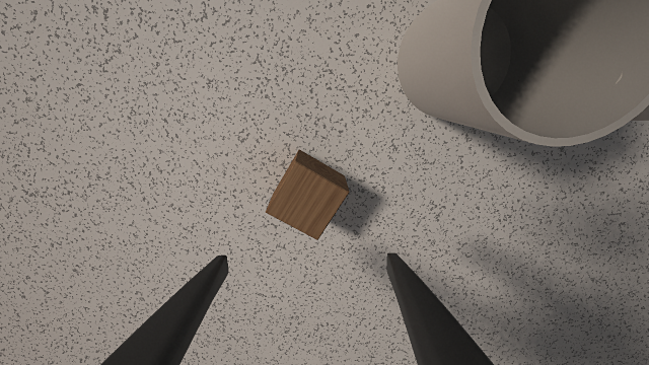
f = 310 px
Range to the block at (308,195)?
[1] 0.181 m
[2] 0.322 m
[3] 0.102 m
1
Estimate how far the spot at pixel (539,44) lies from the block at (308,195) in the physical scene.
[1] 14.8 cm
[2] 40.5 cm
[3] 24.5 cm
1
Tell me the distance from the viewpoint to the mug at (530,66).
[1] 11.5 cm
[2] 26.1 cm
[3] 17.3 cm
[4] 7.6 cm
3
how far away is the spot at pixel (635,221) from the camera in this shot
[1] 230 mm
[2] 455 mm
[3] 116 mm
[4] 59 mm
1
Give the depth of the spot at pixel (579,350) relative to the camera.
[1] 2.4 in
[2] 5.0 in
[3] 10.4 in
3
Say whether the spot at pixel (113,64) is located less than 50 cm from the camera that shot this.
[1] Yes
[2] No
1
